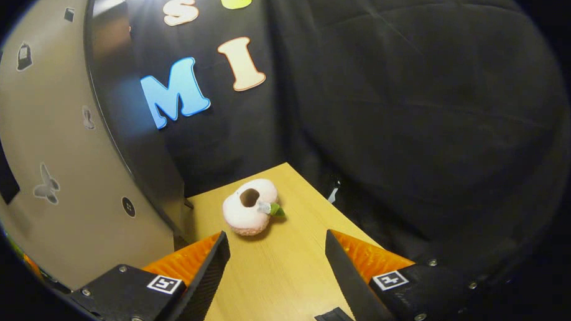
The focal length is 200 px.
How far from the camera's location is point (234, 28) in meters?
0.74

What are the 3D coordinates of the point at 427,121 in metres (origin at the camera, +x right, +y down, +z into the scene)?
(0.438, -0.123, 0.487)

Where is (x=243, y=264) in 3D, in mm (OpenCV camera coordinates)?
(-99, 296, 427)

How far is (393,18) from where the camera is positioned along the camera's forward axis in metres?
0.40

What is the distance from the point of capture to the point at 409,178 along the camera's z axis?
0.61m

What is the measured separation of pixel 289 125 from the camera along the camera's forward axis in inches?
37.47

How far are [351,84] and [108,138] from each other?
0.75 m

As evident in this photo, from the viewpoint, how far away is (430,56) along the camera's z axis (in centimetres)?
38.1

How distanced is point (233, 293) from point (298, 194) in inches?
15.62

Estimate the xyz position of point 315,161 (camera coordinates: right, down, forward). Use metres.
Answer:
(0.149, 0.007, 0.996)

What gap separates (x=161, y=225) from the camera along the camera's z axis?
352mm

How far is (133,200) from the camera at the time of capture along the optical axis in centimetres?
27.9

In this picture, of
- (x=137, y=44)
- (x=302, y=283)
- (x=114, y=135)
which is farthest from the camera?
(x=137, y=44)

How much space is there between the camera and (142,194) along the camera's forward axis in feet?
1.07

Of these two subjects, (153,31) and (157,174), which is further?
(153,31)

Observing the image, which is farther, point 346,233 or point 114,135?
point 346,233

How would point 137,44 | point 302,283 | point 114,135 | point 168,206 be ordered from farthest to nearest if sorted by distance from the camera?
point 137,44 > point 168,206 > point 302,283 > point 114,135

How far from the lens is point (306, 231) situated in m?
0.49

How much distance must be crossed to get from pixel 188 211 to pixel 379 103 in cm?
80.0

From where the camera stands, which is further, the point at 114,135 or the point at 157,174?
the point at 157,174

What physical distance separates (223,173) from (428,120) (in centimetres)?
83.4

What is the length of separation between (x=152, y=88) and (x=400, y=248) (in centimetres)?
139.0

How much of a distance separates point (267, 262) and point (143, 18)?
4.353 feet
